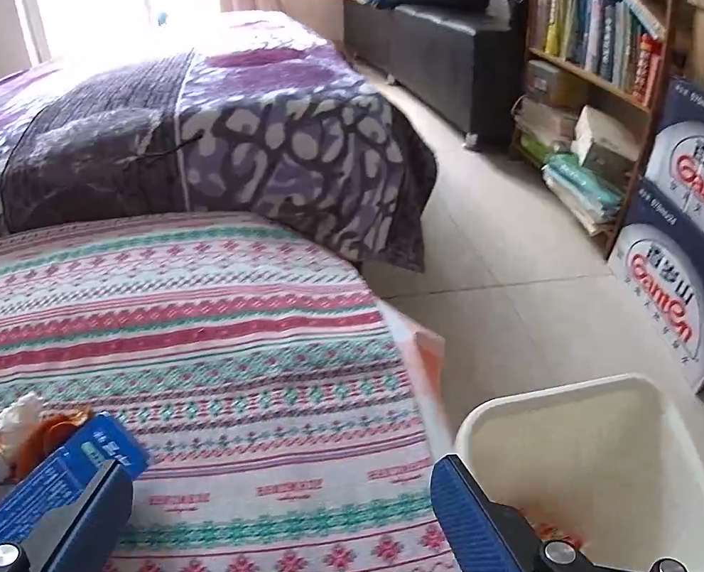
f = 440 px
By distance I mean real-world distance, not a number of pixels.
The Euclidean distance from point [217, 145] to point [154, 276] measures 0.207 m.
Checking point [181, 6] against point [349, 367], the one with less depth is point [349, 367].
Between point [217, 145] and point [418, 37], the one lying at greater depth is point [418, 37].
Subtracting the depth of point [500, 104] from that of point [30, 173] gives -0.705 m.
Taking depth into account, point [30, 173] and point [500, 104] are 1.170 m apart.
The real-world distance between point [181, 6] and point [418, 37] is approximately 1.555 m.
